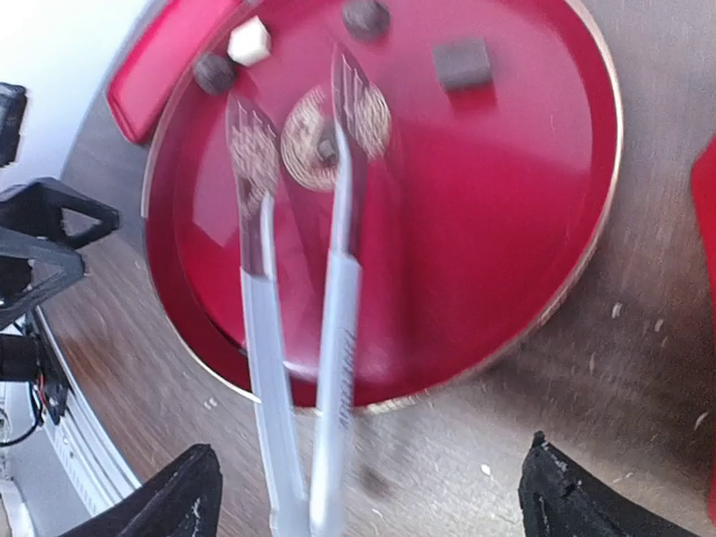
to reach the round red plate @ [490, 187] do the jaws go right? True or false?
true

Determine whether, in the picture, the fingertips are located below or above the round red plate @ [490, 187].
below

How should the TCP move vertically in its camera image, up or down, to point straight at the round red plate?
up

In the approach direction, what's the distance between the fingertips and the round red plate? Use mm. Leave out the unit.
107

